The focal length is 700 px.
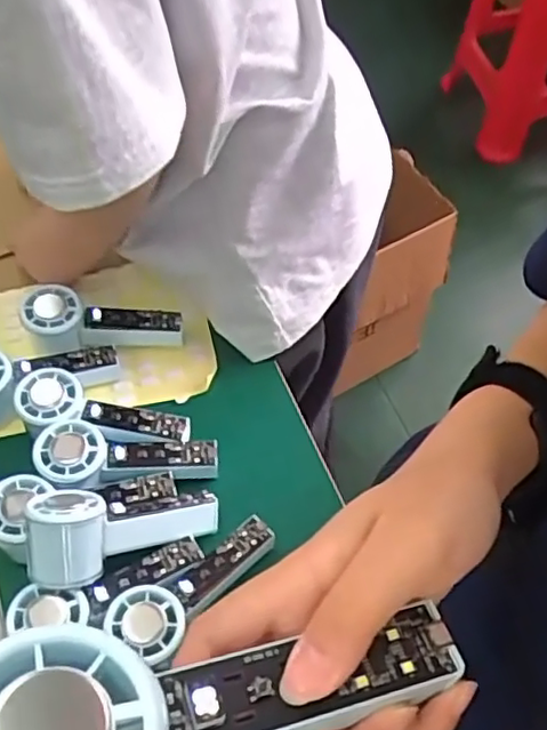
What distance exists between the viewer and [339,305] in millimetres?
685

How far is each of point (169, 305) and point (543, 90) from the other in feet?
4.711

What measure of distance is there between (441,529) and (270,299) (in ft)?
1.454

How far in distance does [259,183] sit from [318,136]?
59mm

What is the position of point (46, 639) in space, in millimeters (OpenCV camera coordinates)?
(-61, 74, 184)

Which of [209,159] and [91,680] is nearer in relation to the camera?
[91,680]

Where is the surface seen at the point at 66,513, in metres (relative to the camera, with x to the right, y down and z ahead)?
(-0.146, 0.105, 0.488)

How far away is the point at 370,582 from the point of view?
20.4cm

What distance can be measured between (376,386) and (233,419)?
832 mm

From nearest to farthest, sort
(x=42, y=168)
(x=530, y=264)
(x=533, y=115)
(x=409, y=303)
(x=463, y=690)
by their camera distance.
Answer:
(x=463, y=690) < (x=530, y=264) < (x=42, y=168) < (x=409, y=303) < (x=533, y=115)

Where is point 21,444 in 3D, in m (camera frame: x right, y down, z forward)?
(-0.228, 0.072, 0.627)

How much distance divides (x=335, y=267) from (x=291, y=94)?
17.2cm

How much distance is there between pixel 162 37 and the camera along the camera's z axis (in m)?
0.420

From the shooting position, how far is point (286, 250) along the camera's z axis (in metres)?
0.613

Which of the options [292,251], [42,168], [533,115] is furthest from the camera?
[533,115]

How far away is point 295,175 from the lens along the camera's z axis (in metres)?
0.580

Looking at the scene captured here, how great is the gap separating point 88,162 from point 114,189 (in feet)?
0.068

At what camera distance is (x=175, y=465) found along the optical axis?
22.76 inches

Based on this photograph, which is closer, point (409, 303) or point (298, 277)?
point (298, 277)

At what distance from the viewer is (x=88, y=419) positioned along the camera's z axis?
1.952ft

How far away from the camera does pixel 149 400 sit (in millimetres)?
667

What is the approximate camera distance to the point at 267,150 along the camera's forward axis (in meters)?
0.559

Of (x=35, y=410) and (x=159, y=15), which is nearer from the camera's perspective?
(x=159, y=15)
